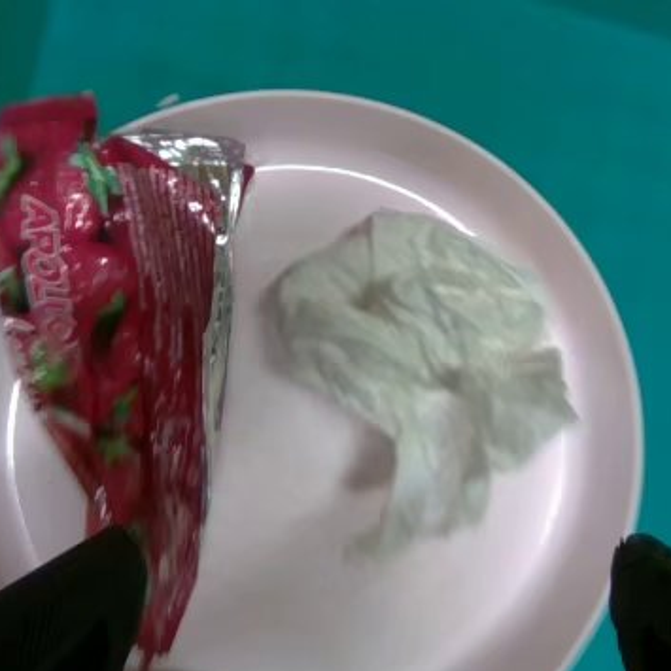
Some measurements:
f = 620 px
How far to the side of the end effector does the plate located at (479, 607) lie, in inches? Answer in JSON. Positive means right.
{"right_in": 1.2}
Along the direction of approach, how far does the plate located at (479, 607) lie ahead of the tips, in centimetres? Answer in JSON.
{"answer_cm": 5.8}
